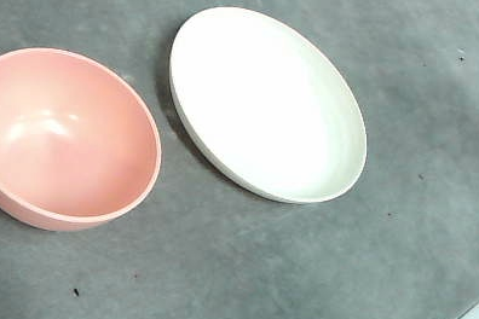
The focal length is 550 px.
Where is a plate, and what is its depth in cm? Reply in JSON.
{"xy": [267, 100], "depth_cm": 50.6}
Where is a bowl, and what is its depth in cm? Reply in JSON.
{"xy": [61, 138], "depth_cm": 37.9}
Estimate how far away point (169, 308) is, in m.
0.369
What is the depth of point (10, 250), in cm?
33.7
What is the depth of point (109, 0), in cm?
47.6
